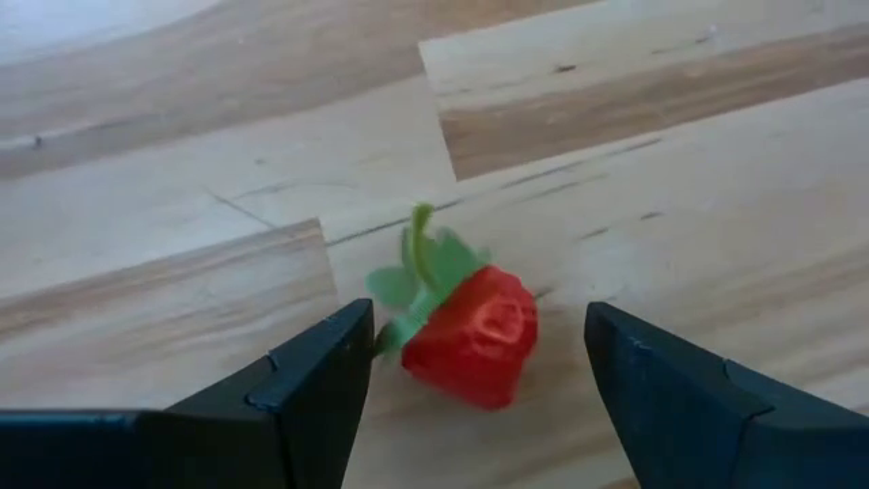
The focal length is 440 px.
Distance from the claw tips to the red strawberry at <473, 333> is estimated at 2.0 cm.
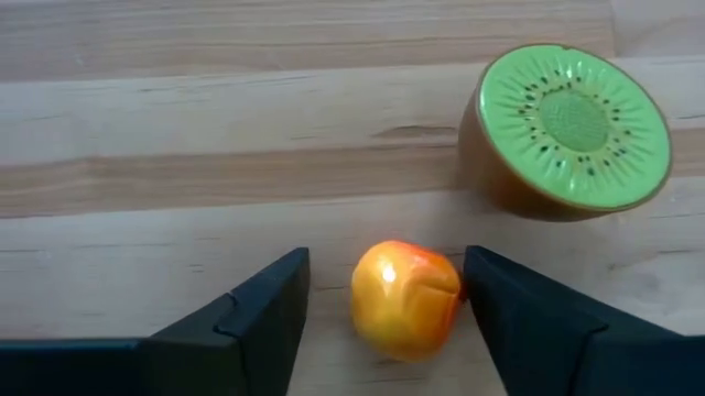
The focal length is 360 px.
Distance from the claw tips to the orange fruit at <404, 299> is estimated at 2.6 cm.
